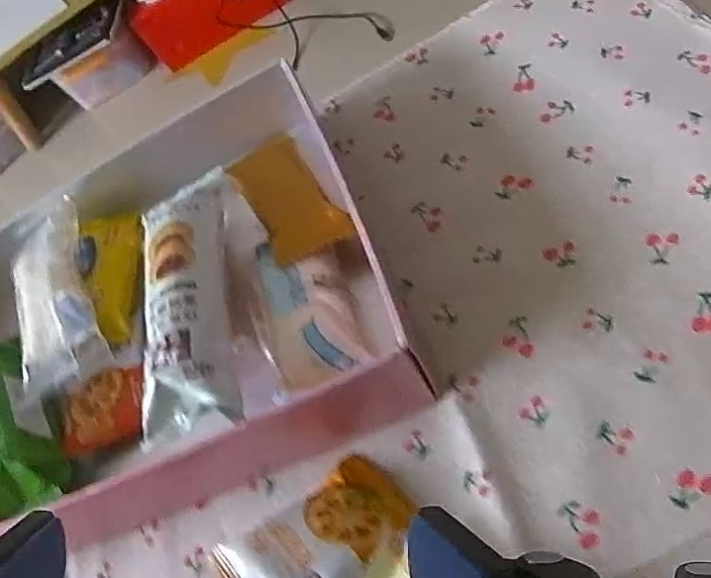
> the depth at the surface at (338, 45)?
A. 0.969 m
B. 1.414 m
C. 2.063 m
A
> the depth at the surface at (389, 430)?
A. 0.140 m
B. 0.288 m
B
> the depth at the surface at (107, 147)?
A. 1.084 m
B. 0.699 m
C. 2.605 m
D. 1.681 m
A
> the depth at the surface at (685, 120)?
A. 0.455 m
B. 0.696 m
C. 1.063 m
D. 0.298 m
D
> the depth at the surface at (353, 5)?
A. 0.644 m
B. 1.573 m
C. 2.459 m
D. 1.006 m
D
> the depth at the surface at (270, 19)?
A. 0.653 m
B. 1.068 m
B
